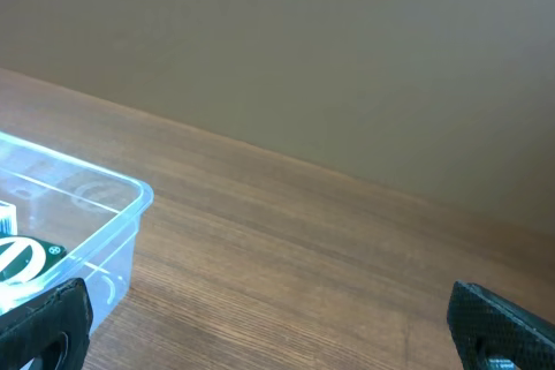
> how far is the container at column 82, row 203 away from the gripper tips
Report lengths in m. Reply in plain English.
About 0.285 m.
